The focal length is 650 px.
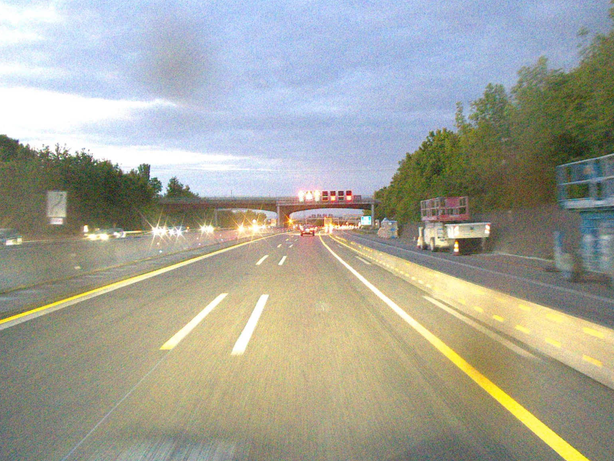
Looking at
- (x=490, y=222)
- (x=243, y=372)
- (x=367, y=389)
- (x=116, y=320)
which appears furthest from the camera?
(x=490, y=222)

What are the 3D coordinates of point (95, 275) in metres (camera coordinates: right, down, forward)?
(-5.77, 1.18, 17.78)

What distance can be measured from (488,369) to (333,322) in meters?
3.59

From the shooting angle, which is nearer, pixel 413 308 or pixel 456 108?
pixel 413 308

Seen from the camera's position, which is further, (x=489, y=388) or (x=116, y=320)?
(x=116, y=320)

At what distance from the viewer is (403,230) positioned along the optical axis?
66529 mm

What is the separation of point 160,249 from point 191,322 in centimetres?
1885

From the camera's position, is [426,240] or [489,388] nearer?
[489,388]

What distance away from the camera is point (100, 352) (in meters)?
7.75

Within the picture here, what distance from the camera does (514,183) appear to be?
104ft

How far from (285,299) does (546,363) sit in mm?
6808

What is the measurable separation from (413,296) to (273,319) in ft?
14.4

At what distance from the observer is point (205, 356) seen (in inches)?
296

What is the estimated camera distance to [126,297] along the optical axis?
44.2 feet

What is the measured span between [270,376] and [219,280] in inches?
431

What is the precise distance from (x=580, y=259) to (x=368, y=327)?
10.2m

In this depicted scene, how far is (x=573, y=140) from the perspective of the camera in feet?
104

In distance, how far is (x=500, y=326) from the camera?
941 cm

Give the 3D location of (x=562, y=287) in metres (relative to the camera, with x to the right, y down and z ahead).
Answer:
(6.31, 1.35, 15.93)

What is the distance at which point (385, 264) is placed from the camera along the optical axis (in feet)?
73.3

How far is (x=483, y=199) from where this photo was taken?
141 feet

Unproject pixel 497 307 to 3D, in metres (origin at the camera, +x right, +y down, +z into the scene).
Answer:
(2.87, 1.10, 9.70)

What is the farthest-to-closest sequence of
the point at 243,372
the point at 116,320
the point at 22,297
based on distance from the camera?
the point at 22,297 > the point at 116,320 > the point at 243,372
